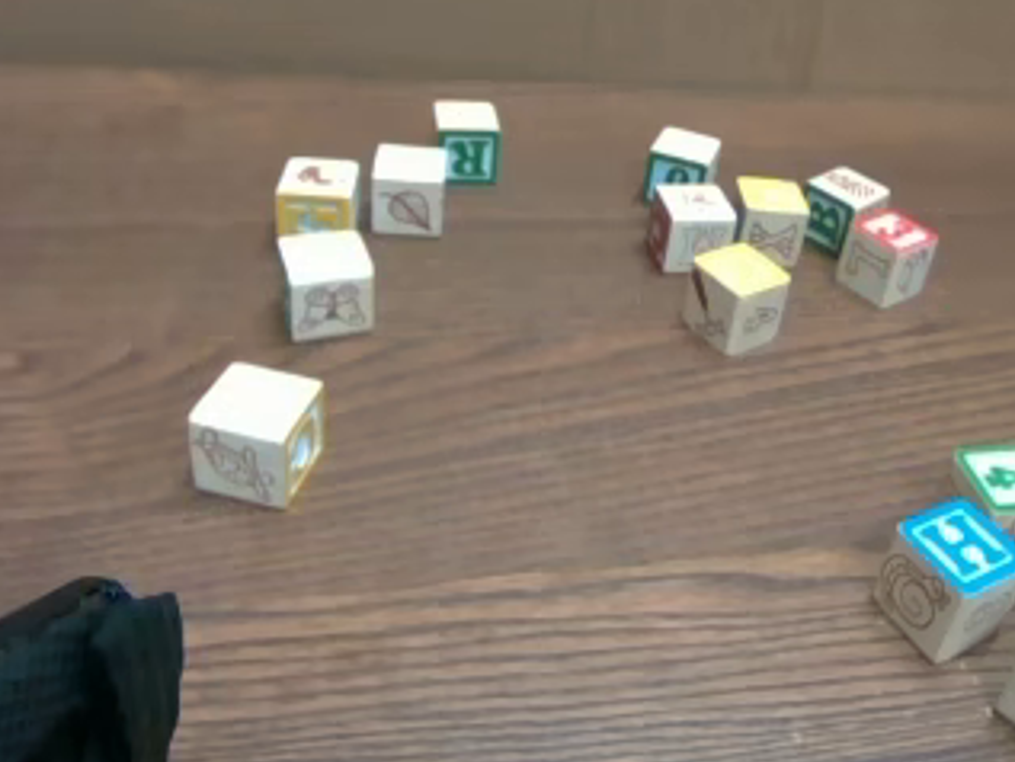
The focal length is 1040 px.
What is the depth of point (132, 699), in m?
0.09
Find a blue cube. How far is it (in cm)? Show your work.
Location: (958, 552)
Endpoints: (897, 628), (999, 526)
Size in pixels = √((999 − 897)² + (628 − 526)²) = 144 px
Real size ≈ 4.3 cm
Distance = focal length × real size ÷ size in pixels = 1040 × 4.3 ÷ 144 = 31.1 cm
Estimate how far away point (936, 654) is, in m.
0.30
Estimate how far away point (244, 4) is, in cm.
57.1
